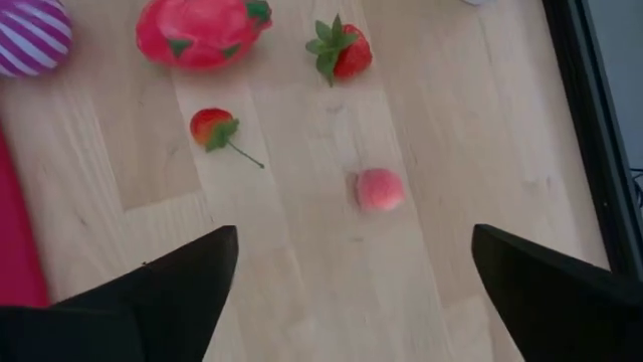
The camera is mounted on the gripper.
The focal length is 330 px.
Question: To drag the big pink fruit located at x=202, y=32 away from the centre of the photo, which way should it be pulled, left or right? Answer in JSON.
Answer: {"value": "left"}

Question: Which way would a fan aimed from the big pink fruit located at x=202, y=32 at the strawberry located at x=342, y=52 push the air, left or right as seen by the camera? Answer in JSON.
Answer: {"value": "right"}

